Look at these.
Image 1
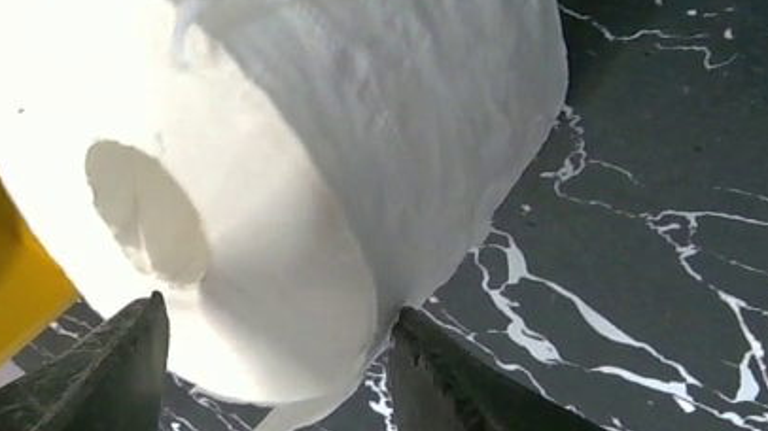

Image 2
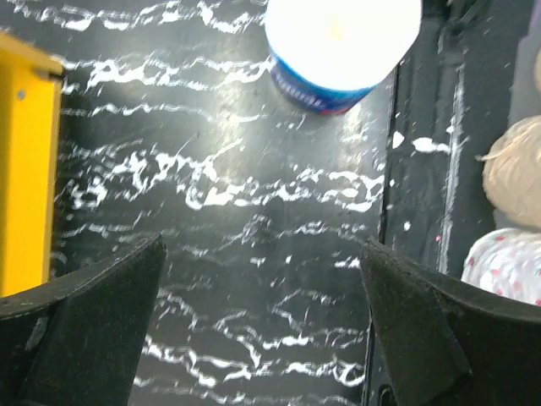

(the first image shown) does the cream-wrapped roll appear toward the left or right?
left

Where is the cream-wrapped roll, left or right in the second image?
right

